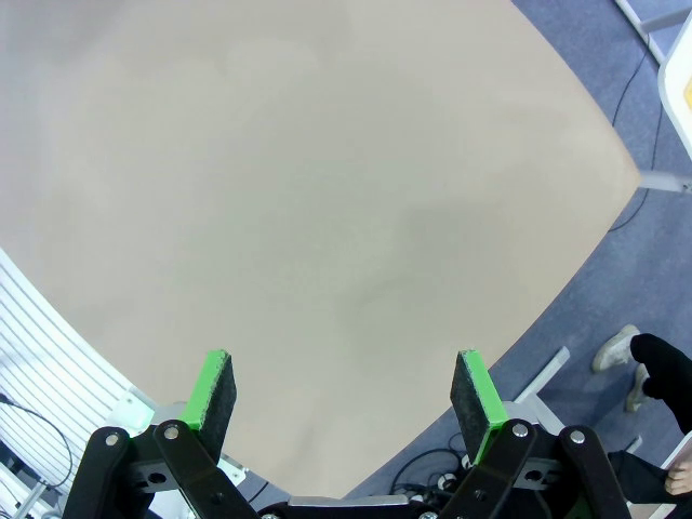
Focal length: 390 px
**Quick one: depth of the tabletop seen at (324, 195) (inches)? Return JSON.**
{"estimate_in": 14.5}

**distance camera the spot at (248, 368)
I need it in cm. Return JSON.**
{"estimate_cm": 40.1}

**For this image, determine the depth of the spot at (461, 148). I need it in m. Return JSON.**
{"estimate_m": 0.369}

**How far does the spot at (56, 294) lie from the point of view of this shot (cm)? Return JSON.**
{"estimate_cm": 36.6}

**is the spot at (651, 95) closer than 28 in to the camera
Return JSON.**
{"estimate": false}

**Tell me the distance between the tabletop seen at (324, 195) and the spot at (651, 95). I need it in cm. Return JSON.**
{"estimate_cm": 170.5}

